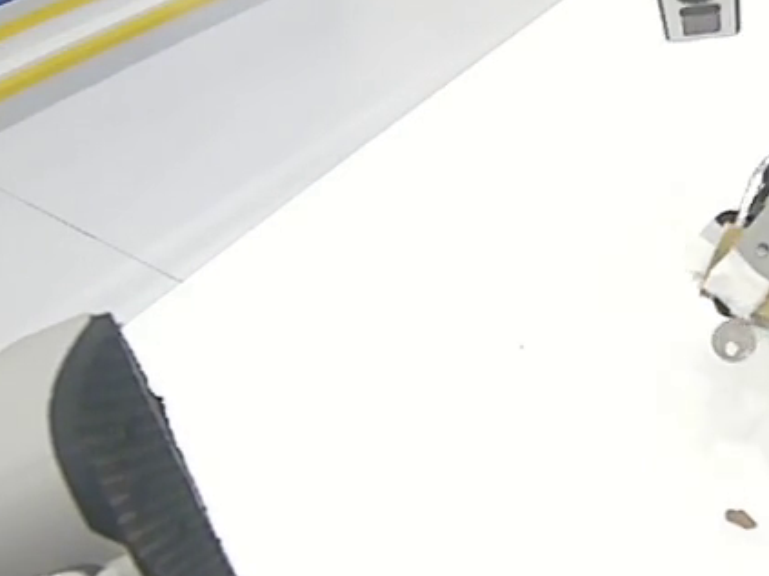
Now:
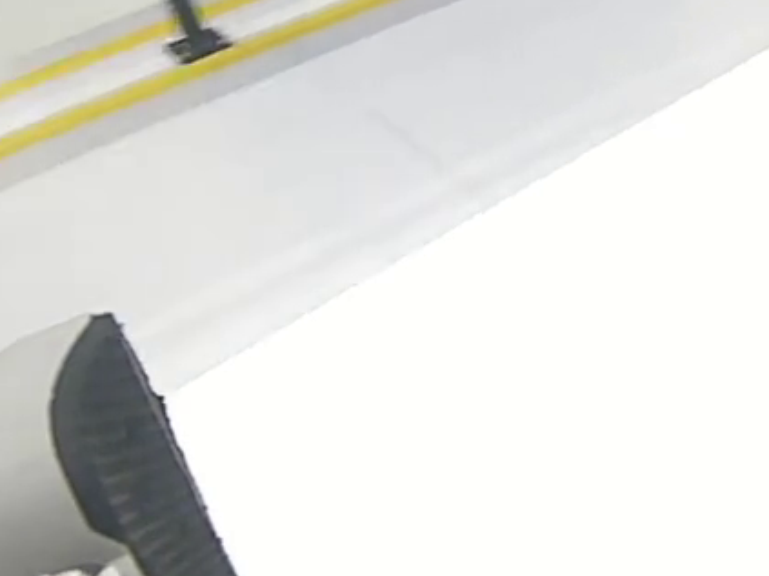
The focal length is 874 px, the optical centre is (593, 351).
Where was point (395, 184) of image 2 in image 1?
[72, 278]
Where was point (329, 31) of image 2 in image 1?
out of view
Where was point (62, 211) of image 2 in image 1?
out of view
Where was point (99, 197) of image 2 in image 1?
out of view
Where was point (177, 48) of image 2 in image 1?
out of view
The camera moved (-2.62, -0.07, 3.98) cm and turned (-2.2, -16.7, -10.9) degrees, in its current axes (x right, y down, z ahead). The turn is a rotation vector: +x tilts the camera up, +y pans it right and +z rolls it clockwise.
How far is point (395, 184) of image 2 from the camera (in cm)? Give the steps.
Same point in image 1: (72, 278)
Lens distortion: too large to triangulate
Depth ≈ 161.5 cm
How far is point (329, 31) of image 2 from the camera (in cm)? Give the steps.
Same point in image 1: out of view, so can't triangulate
Depth ≈ 203.8 cm
